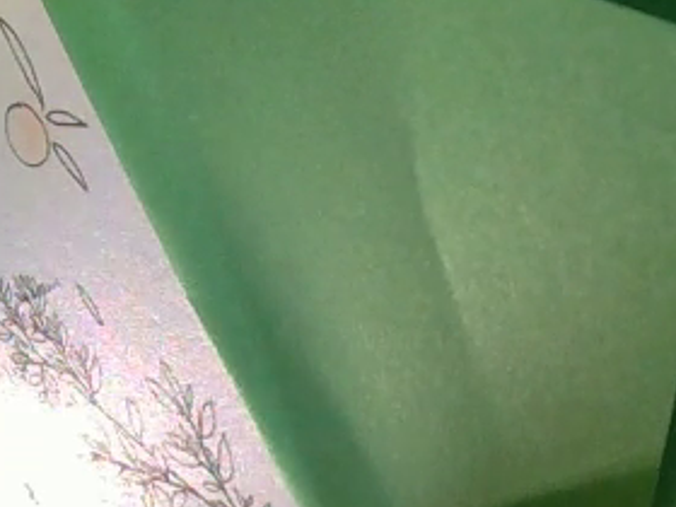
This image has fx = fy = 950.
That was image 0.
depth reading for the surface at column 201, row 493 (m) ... 0.112
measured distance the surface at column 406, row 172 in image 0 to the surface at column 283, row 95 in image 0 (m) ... 0.014
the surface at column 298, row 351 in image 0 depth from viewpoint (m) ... 0.092
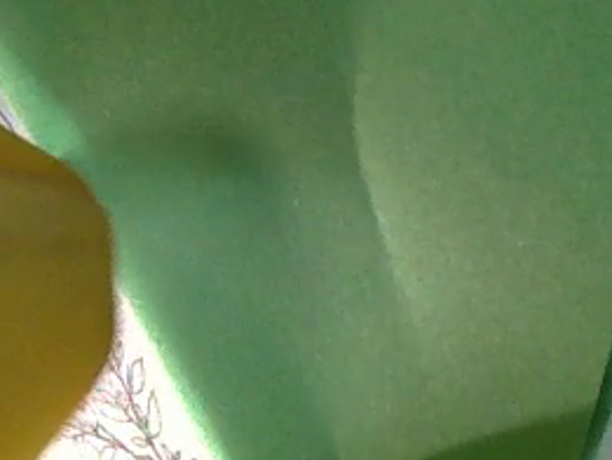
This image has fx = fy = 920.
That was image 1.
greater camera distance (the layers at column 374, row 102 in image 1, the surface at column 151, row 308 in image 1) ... surface at column 151, row 308 in image 1
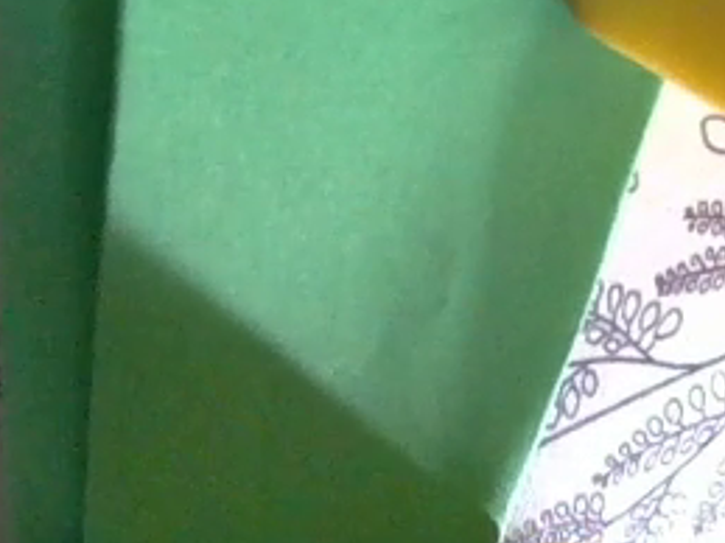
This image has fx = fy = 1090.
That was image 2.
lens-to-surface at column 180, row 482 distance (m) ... 0.076
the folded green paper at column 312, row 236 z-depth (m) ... 0.076
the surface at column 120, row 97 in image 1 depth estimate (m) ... 0.090
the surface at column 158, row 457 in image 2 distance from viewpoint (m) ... 0.075
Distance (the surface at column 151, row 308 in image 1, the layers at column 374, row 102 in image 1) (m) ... 0.038
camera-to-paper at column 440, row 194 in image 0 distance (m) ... 0.075
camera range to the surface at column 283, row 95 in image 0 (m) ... 0.083
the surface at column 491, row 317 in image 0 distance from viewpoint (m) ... 0.075
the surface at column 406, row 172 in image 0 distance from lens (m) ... 0.077
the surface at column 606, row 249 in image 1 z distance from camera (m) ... 0.066
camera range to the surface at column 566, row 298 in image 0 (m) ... 0.070
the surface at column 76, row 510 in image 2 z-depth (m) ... 0.074
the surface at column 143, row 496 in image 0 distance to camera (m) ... 0.121
